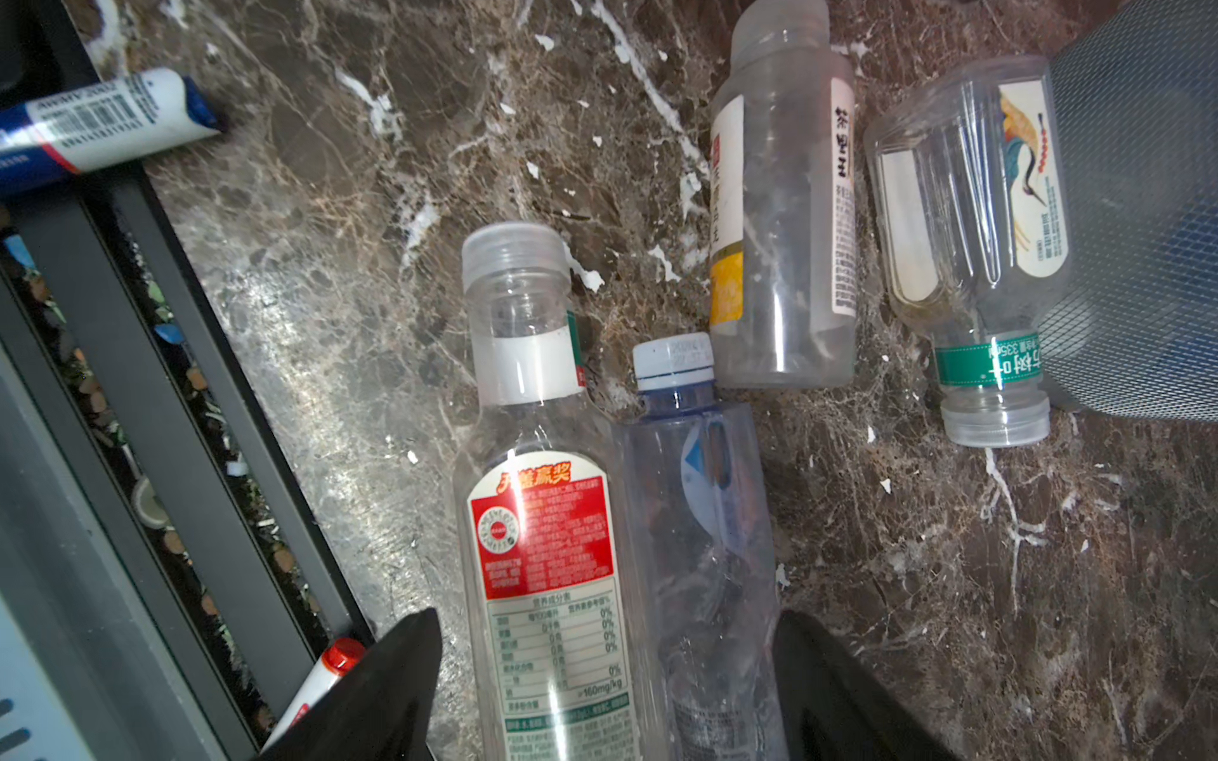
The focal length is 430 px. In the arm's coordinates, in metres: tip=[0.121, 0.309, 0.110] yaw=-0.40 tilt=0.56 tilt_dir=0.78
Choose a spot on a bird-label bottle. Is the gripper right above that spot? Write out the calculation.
Bird-label bottle: at (962, 151)
Going straight down, the gripper lands at: (571, 578)
Error right in the image ≈ 0.172 m
Error up in the image ≈ 0.151 m
Image right, in the arm's axes = (cos(yaw), sin(yaw)) = (cos(-0.40), sin(-0.40)) = (0.921, -0.389)
Image up, in the arm's axes = (-sin(yaw), cos(yaw)) = (0.389, 0.921)
Move = error right · image right + error up · image up = 0.172 · (0.921, -0.389) + 0.151 · (0.389, 0.921) = (0.217, 0.072) m
New position = tip + move = (0.121, 0.309) + (0.217, 0.072) = (0.338, 0.381) m
Distance to move = √(0.217² + 0.072²) = 0.229 m
Lined up (within 0.02 m)? 0.229 ≥ 0.02, so no
